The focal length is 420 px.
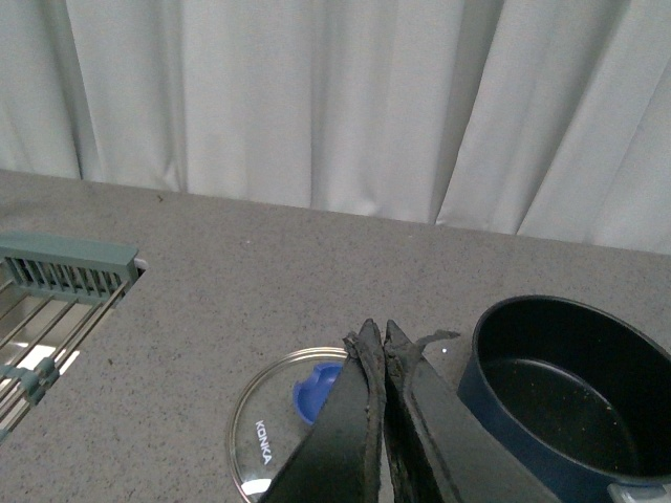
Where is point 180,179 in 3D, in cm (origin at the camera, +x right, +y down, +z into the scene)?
(-25.1, -12.8, 68.1)

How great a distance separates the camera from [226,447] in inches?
13.38

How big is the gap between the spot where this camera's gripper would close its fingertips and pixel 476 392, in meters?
0.266

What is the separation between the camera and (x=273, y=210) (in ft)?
2.142

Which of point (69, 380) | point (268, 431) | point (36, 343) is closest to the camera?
point (268, 431)

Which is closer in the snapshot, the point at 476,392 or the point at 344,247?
the point at 476,392

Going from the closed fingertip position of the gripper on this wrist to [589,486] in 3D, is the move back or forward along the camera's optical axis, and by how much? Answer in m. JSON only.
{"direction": "forward", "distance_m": 0.167}

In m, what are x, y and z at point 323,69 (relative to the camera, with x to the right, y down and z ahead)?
(-0.015, -0.247, 0.547)

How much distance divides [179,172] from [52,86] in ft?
0.693

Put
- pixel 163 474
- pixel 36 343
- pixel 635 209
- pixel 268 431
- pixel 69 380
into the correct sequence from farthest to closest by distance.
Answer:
1. pixel 635 209
2. pixel 36 343
3. pixel 69 380
4. pixel 268 431
5. pixel 163 474

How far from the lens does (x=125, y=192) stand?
67.1 cm

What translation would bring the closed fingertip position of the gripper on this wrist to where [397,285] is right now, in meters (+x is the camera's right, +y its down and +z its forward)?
(0.069, 0.016, 0.425)

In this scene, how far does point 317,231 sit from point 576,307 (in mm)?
349

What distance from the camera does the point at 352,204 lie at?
0.659m

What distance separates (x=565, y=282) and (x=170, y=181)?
0.607 meters

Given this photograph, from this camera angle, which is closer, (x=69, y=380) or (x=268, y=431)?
(x=268, y=431)

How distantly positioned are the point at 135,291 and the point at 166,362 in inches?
4.78

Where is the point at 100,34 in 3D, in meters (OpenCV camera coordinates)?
(-0.306, -0.292, 0.540)

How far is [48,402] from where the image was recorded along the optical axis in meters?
0.368

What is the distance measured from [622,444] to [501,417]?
16.3 cm

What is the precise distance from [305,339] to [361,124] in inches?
12.24

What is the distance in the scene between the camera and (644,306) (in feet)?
1.727

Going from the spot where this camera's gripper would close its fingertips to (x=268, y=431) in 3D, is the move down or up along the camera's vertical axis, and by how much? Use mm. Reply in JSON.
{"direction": "down", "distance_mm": 130}

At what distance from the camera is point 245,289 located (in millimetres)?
502

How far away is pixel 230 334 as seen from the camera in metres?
0.444

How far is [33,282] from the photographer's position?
58.3 centimetres

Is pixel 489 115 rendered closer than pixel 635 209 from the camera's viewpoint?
Yes
